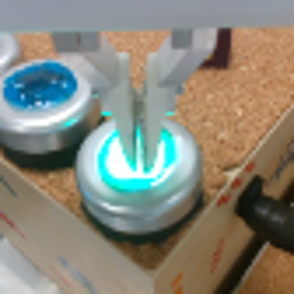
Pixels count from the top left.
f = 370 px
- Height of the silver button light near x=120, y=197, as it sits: 4 centimeters
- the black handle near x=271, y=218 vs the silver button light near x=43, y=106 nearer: the silver button light
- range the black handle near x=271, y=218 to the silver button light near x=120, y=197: 13 centimeters
